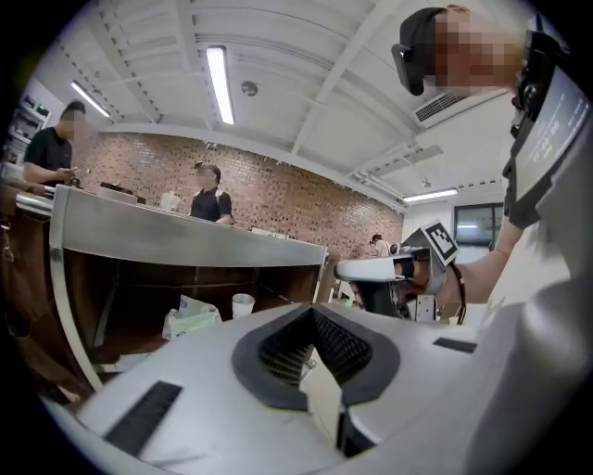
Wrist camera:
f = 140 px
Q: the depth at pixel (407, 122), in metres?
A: 1.156 m
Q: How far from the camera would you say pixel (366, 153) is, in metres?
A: 1.981 m
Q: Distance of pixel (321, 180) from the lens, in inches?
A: 98.4 in
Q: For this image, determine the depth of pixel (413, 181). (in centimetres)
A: 220.4 cm
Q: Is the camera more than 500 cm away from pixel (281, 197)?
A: no
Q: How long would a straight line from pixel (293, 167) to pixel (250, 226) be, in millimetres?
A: 1248 mm
